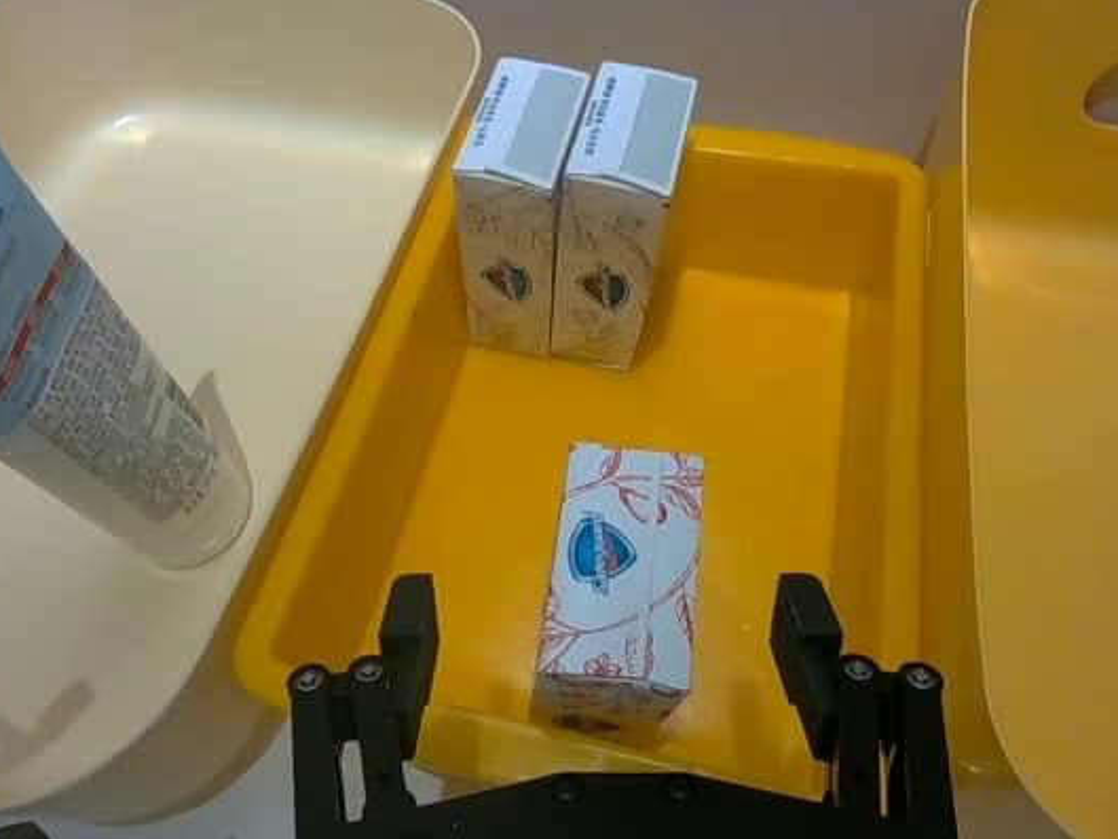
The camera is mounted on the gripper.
Tip to tip, the carton at pixel (506,170) measures about 11 centimeters.
To fit around the carton at pixel (506,170), the fingers should spread 3 centimeters.
